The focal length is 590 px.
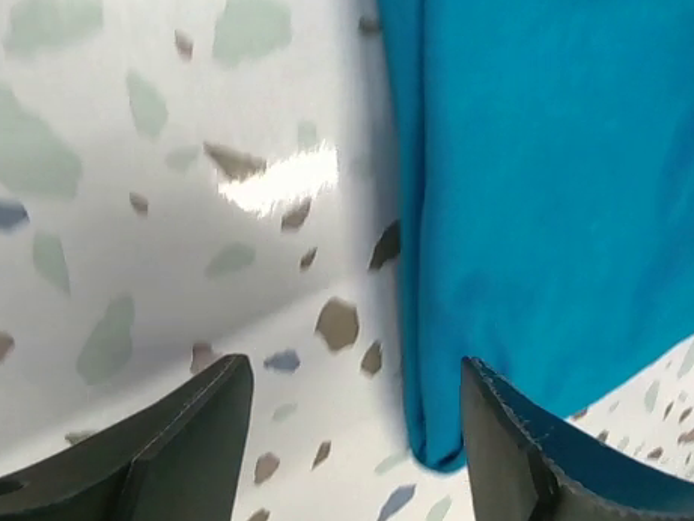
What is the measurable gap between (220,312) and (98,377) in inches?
1.35

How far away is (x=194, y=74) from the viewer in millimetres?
140

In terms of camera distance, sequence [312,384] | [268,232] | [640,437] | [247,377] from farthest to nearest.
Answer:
[640,437]
[312,384]
[268,232]
[247,377]

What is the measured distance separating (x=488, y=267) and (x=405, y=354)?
1.61 inches

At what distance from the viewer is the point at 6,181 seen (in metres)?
0.128

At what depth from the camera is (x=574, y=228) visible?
0.211 m

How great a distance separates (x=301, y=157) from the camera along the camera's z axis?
0.161 meters

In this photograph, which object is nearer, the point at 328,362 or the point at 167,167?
the point at 167,167

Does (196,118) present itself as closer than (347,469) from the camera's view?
Yes

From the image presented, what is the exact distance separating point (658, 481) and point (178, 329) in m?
0.122

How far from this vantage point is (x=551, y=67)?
7.12 inches

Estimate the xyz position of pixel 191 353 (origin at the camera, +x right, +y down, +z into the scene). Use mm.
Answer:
(-42, 25, 163)

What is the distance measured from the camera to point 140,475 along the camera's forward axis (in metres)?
0.080

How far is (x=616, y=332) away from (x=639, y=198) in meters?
0.059

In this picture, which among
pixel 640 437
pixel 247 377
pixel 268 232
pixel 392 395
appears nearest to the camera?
pixel 247 377

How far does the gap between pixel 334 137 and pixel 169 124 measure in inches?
1.77

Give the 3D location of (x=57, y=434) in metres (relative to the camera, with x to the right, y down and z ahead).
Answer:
(-0.073, 0.044, 0.151)

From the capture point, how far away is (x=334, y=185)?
16.9 centimetres

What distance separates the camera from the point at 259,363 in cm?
17.5

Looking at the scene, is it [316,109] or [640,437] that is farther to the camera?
[640,437]

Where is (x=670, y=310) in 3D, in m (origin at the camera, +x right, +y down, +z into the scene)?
(0.154, 0.024, 0.267)

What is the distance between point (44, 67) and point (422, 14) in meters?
0.088

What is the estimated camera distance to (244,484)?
0.187 metres
